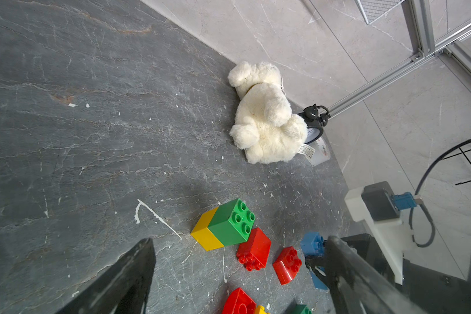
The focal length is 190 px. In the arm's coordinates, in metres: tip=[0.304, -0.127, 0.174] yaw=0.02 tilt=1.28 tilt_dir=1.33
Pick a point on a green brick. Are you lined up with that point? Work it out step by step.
Green brick: pixel (231, 224)
Spot straight below the gripper: (131, 285)
Error right in the picture ≈ 0.062 m
Error up in the picture ≈ 0.048 m
Picture right, in the arm's axes = (cos(yaw), sin(yaw)) = (cos(0.02), sin(0.02)) = (1.000, 0.020)
Picture up, in the arm's axes = (-sin(yaw), cos(yaw)) = (-0.020, 1.000)
Move = error right * picture right + error up * picture up = 0.062 * (1.000, 0.020) + 0.048 * (-0.020, 1.000) = (0.061, 0.049) m
New position = tip + move = (0.304, -0.127) + (0.061, 0.049) = (0.365, -0.078) m
Distance to move = sqrt(0.061^2 + 0.049^2) = 0.078 m
Lined up (within 0.02 m)? 0.078 >= 0.02, so no
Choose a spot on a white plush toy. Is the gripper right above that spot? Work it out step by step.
White plush toy: pixel (269, 131)
Spot straight below the gripper: (131, 285)
Error right in the picture ≈ 0.158 m
Error up in the picture ≈ 0.238 m
Picture right, in the arm's axes = (cos(yaw), sin(yaw)) = (cos(0.02), sin(0.02)) = (1.000, 0.020)
Picture up, in the arm's axes = (-sin(yaw), cos(yaw)) = (-0.020, 1.000)
Move = error right * picture right + error up * picture up = 0.158 * (1.000, 0.020) + 0.238 * (-0.020, 1.000) = (0.153, 0.241) m
New position = tip + move = (0.304, -0.127) + (0.153, 0.241) = (0.457, 0.114) m
Distance to move = sqrt(0.153^2 + 0.241^2) = 0.285 m
Lined up (within 0.02 m)? 0.285 >= 0.02, so no
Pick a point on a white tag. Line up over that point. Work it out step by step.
White tag: pixel (306, 149)
Spot straight below the gripper: (131, 285)
Error right in the picture ≈ 0.239 m
Error up in the picture ≈ 0.222 m
Picture right, in the arm's axes = (cos(yaw), sin(yaw)) = (cos(0.02), sin(0.02)) = (1.000, 0.020)
Picture up, in the arm's axes = (-sin(yaw), cos(yaw)) = (-0.020, 1.000)
Move = error right * picture right + error up * picture up = 0.239 * (1.000, 0.020) + 0.222 * (-0.020, 1.000) = (0.235, 0.227) m
New position = tip + move = (0.304, -0.127) + (0.235, 0.227) = (0.539, 0.100) m
Distance to move = sqrt(0.235^2 + 0.227^2) = 0.327 m
Lined up before the move (within 0.02 m)? 0.327 >= 0.02, so no
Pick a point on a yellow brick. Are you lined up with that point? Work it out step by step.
Yellow brick: pixel (202, 234)
Spot straight below the gripper: (131, 285)
Error right in the picture ≈ 0.061 m
Error up in the picture ≈ 0.050 m
Picture right, in the arm's axes = (cos(yaw), sin(yaw)) = (cos(0.02), sin(0.02)) = (1.000, 0.020)
Picture up, in the arm's axes = (-sin(yaw), cos(yaw)) = (-0.020, 1.000)
Move = error right * picture right + error up * picture up = 0.061 * (1.000, 0.020) + 0.050 * (-0.020, 1.000) = (0.060, 0.051) m
New position = tip + move = (0.304, -0.127) + (0.060, 0.051) = (0.364, -0.076) m
Distance to move = sqrt(0.060^2 + 0.051^2) = 0.079 m
Lined up (within 0.02 m)? 0.079 >= 0.02, so no
